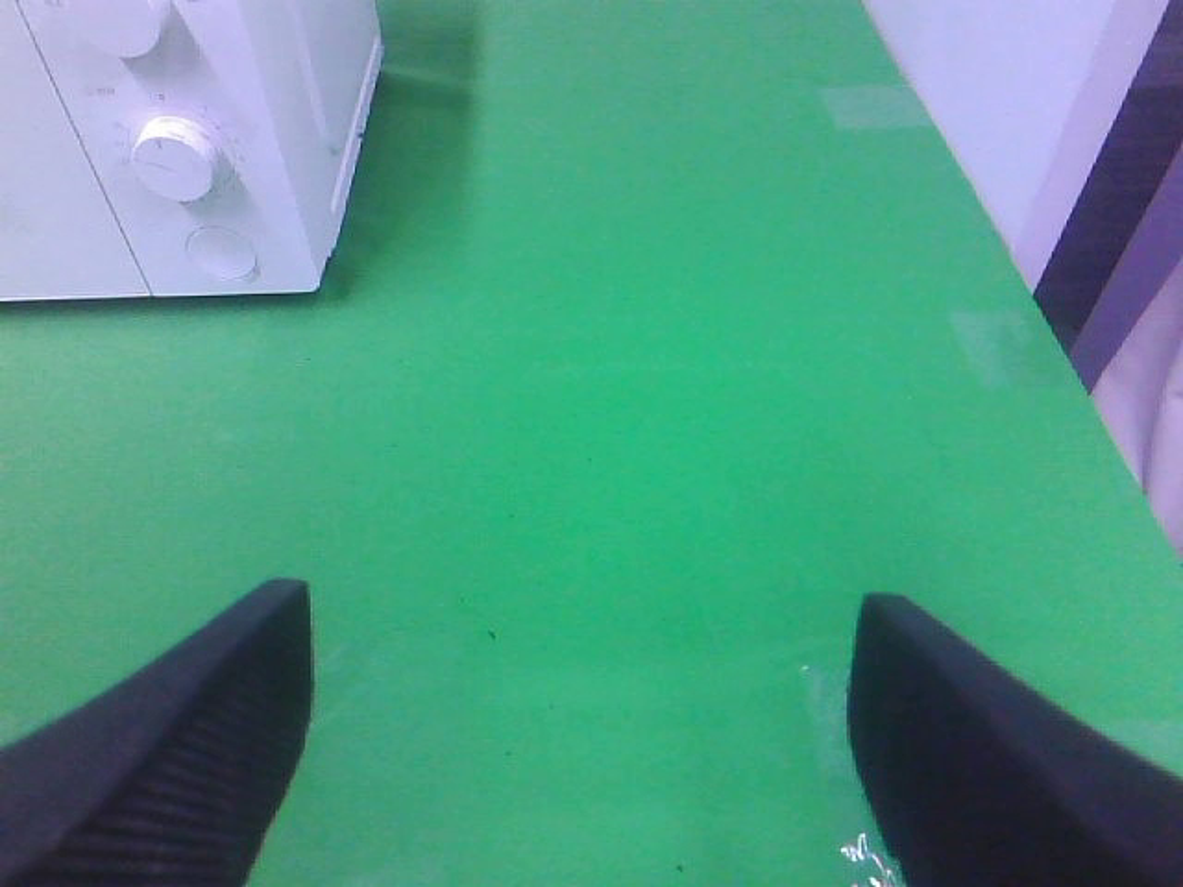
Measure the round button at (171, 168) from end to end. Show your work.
Physical span ≈ 3.8 cm
Edges: (159, 194), (195, 123)
Span in pixels = √((195 − 159)² + (194 − 123)²) = 80 px
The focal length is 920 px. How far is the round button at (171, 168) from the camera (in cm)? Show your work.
Depth = focal length × physical span ÷ span in pixels = 920 × 3.8 ÷ 80 = 43.7 cm
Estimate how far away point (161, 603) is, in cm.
40.3
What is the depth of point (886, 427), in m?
0.47
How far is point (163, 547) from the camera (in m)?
0.42
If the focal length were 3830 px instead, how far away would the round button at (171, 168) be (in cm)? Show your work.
Depth = focal length × physical span ÷ span in pixels = 3830 × 3.8 ÷ 80 = 181.9 cm
